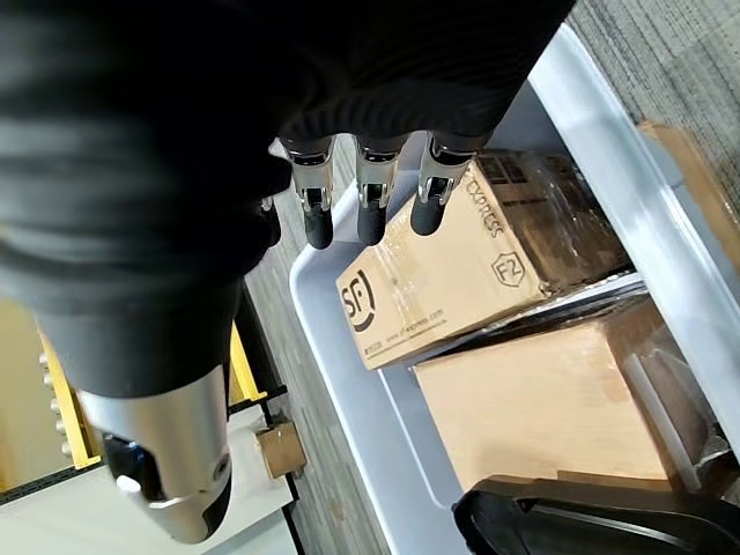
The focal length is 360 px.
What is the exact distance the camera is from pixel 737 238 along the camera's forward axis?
392mm

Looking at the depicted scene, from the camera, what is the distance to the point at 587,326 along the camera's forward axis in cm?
27.9

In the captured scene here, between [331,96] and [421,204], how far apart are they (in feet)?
0.33

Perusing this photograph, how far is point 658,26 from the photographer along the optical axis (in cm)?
46.1

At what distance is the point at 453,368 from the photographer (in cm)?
39.9

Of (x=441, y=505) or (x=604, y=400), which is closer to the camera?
(x=604, y=400)

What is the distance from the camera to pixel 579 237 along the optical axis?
0.30 metres

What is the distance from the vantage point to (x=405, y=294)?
1.279 feet

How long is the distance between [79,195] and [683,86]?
2.162 ft

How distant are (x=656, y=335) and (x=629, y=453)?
0.09m

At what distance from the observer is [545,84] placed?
0.19 meters

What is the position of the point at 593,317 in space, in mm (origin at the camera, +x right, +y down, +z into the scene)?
(186, 17, 282)

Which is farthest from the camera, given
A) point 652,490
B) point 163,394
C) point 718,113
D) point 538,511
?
point 718,113

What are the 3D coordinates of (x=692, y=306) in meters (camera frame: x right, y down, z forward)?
(0.161, 0.006, 0.173)

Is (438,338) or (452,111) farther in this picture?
(438,338)

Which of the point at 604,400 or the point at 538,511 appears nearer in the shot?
the point at 604,400

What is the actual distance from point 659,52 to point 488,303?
0.46 m

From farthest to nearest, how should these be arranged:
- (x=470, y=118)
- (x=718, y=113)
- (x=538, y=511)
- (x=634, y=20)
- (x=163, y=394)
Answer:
(x=634, y=20), (x=718, y=113), (x=538, y=511), (x=470, y=118), (x=163, y=394)

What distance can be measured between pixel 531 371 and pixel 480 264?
0.11m

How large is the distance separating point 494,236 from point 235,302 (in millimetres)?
266

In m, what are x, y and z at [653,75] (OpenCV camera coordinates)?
(0.396, -0.288, 0.475)

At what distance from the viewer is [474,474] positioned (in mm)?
407

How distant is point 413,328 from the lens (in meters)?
0.39
